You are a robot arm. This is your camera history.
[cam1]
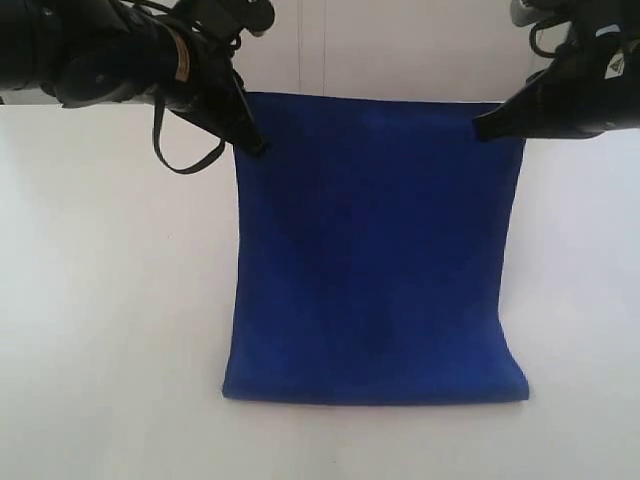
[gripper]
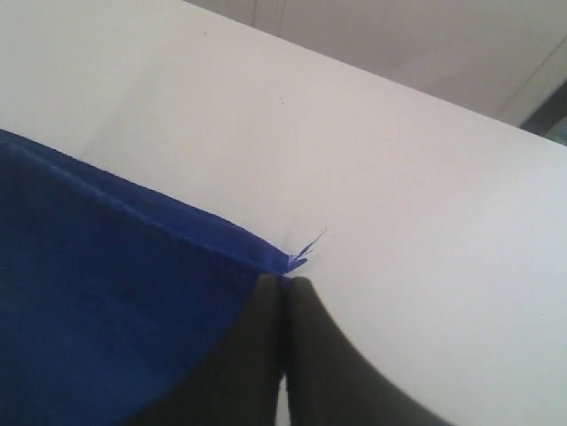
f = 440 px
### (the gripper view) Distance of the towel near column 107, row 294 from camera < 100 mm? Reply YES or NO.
NO

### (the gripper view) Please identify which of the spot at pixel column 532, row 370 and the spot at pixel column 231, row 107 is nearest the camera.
the spot at pixel column 532, row 370

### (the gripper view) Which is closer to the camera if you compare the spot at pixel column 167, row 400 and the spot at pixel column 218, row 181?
the spot at pixel column 167, row 400

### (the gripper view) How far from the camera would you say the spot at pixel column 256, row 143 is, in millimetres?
approx. 429 mm

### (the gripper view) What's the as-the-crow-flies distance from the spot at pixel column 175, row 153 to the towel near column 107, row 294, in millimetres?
approx. 144 mm

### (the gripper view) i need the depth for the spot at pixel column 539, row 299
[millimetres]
approx. 395 mm

